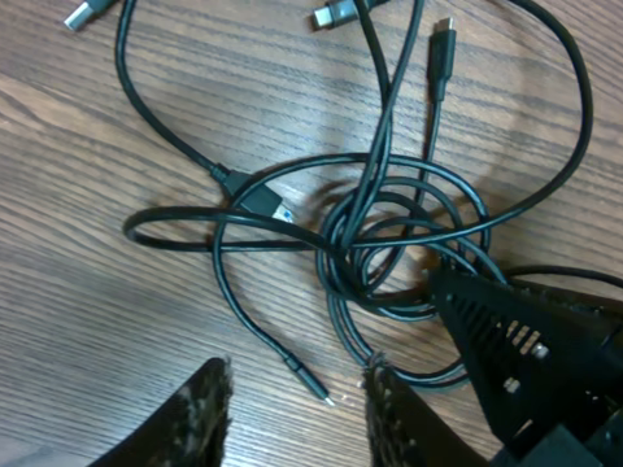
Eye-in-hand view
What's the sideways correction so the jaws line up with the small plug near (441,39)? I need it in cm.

Relative to the jaws, the side-to-side position of the small plug near (441,39) is 7.1 cm to the right.

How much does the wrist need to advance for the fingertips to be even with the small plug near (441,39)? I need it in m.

The fingertips would come level with the small plug near (441,39) after a forward move of 0.164 m.

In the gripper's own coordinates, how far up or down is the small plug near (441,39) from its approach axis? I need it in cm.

The gripper's vertical error to the small plug near (441,39), expressed in its own frame, is 6.7 cm up.

